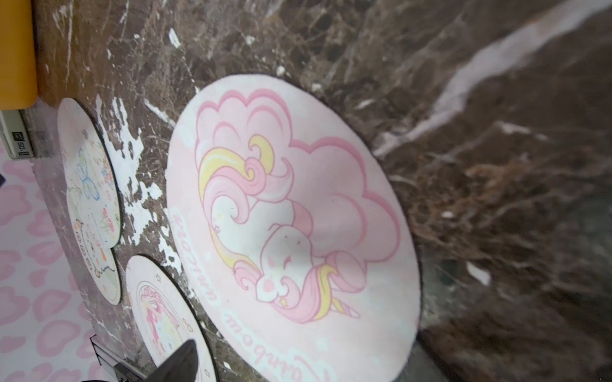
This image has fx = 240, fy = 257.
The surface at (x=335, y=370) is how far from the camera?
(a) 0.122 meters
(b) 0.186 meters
a
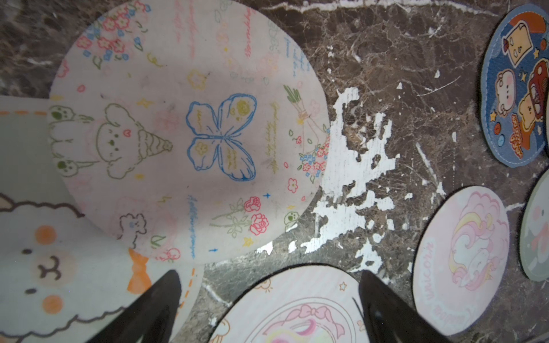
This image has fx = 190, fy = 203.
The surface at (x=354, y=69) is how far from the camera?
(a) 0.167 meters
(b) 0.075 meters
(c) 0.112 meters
a
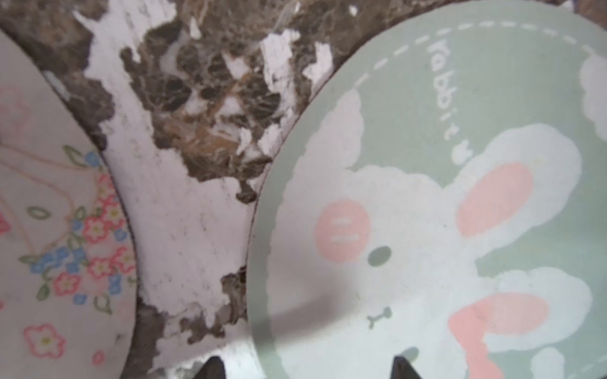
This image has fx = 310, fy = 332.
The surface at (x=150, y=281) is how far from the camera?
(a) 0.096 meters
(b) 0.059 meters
a
